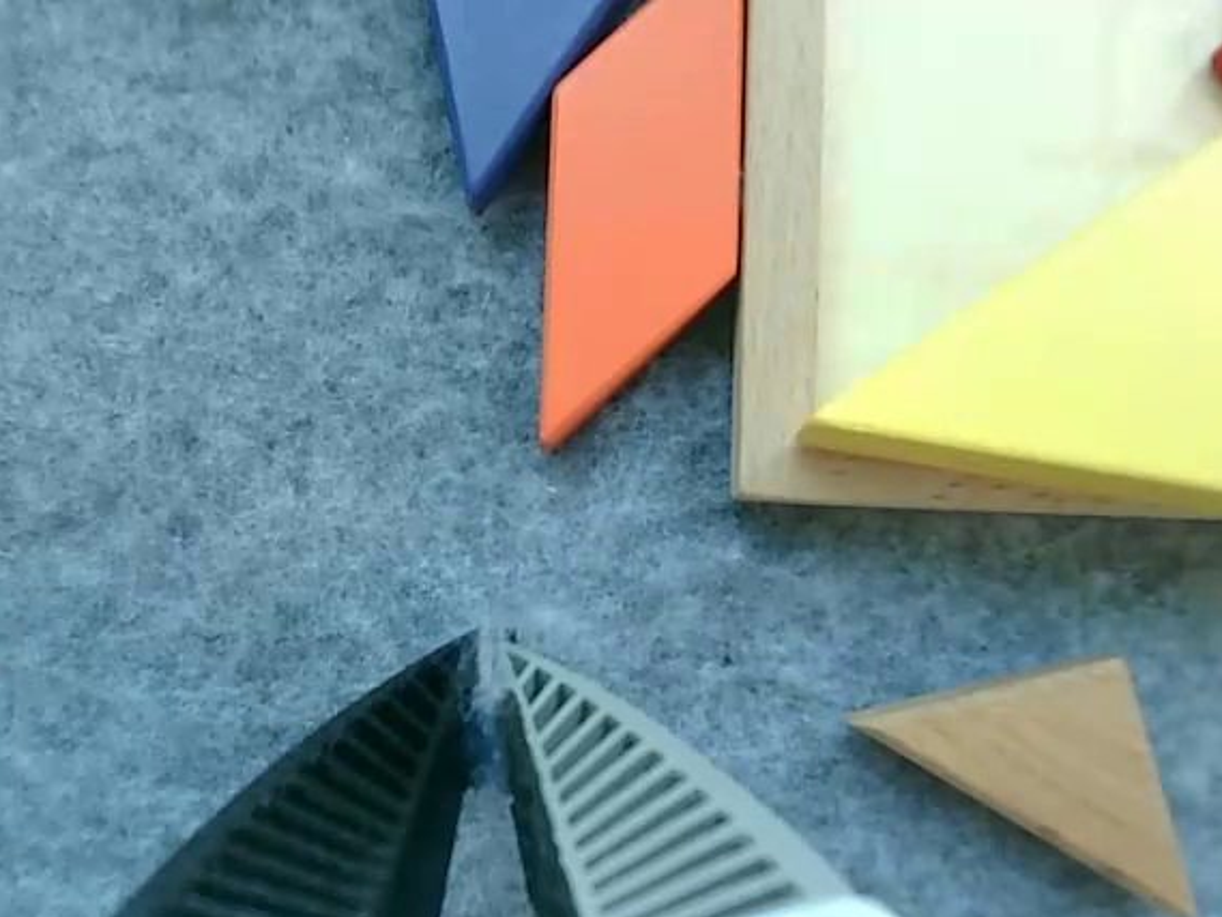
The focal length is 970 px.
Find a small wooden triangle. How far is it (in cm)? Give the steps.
Location: (1040, 763)
Endpoints: (1017, 824), (1116, 658)
Size in the image = sqrt((1116 - 1017)^2 + (824 - 658)^2) = 193 px
Actual size: about 2.3 cm
Distance from the camera = focal length * actual size / size in the image = 970 * 2.3 / 193 = 11.6 cm
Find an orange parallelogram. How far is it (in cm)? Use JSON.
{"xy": [638, 205], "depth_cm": 12.4}
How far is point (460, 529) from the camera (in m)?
0.132
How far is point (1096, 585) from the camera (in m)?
0.127
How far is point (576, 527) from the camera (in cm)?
13.1
